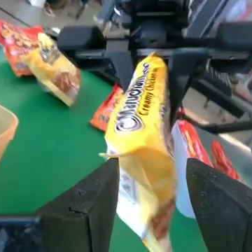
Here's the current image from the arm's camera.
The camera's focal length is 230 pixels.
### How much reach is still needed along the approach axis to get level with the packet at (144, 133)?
0.011 m

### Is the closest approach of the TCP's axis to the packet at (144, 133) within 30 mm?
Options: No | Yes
Yes

